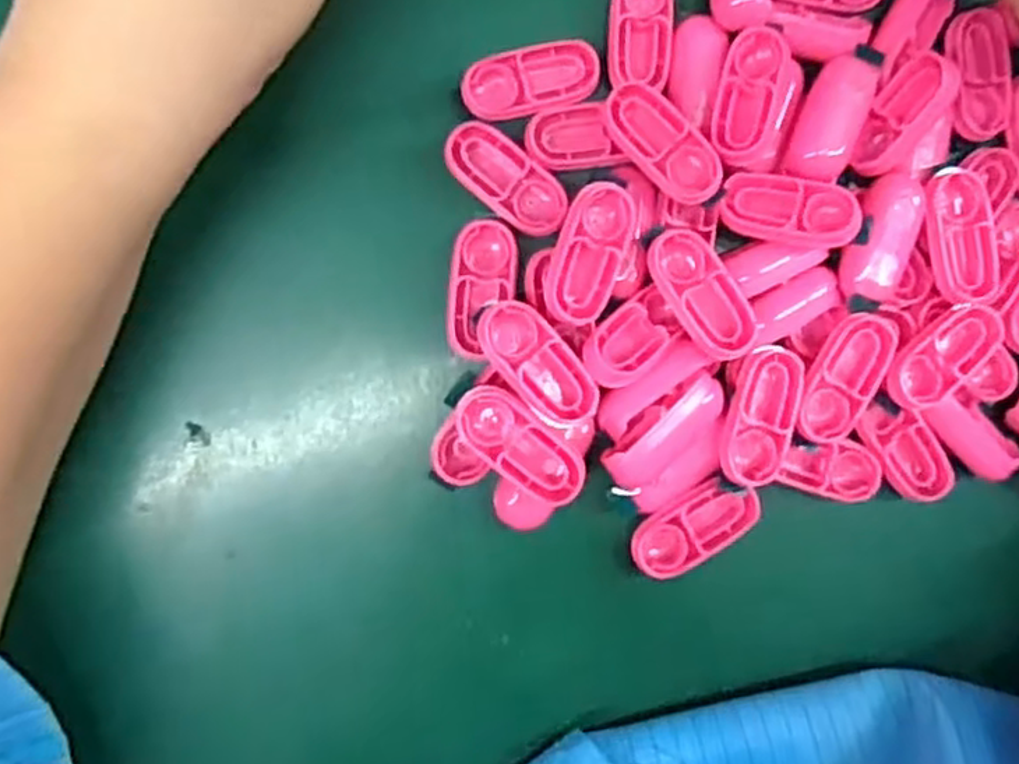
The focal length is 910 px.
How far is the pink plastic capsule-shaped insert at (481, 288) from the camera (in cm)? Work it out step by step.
Endpoints: (489, 218), (476, 360)
Real span ≈ 3.5 cm
Span in pixels = √((489 − 476)² + (360 − 218)²) = 143 px
Depth = focal length × real span ÷ span in pixels = 910 × 3.5 ÷ 143 = 22.3 cm
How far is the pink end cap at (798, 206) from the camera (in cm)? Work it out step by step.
Endpoints: (719, 201), (862, 222)
Real span ≈ 3.6 cm
Span in pixels = √((862 − 719)² + (222 − 201)²) = 145 px
Depth = focal length × real span ÷ span in pixels = 910 × 3.6 ÷ 145 = 22.6 cm
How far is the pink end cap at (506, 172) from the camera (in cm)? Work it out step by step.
Endpoints: (449, 133), (561, 226)
Real span ≈ 3.6 cm
Span in pixels = √((561 − 449)² + (226 − 133)²) = 146 px
Depth = focal length × real span ÷ span in pixels = 910 × 3.6 ÷ 146 = 22.4 cm
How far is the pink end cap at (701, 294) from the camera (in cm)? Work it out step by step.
Endpoints: (659, 233), (740, 356)
Real span ≈ 3.6 cm
Span in pixels = √((740 − 659)² + (356 − 233)²) = 147 px
Depth = focal length × real span ÷ span in pixels = 910 × 3.6 ÷ 147 = 22.3 cm
